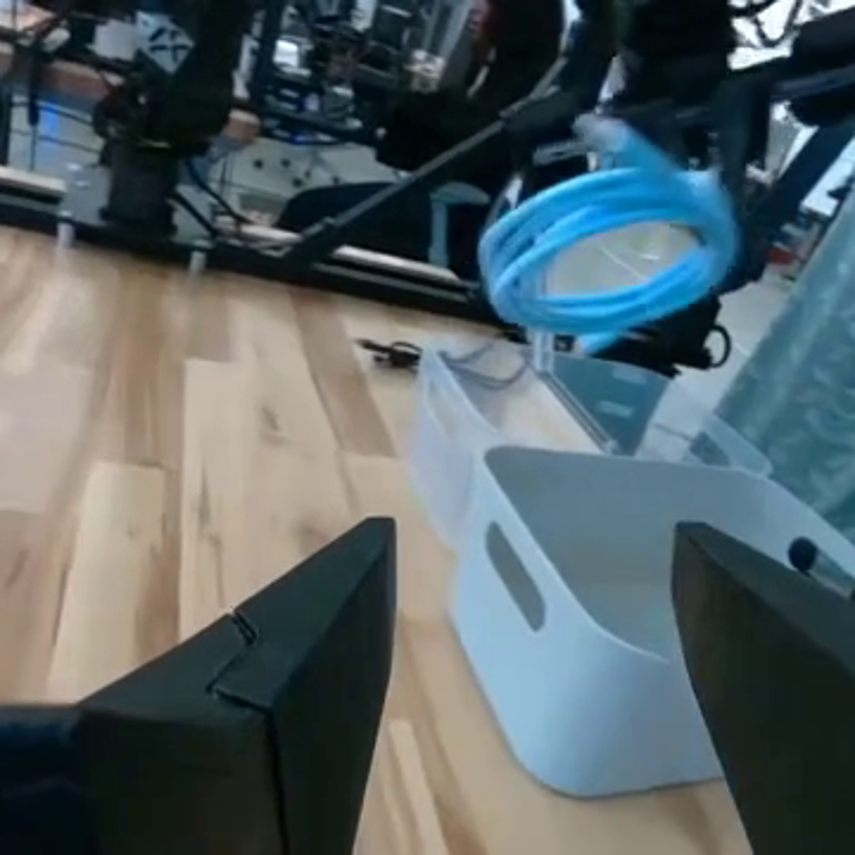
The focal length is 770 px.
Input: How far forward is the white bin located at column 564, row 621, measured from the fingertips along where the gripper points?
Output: around 14.2 cm
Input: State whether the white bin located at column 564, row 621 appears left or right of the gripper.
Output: right
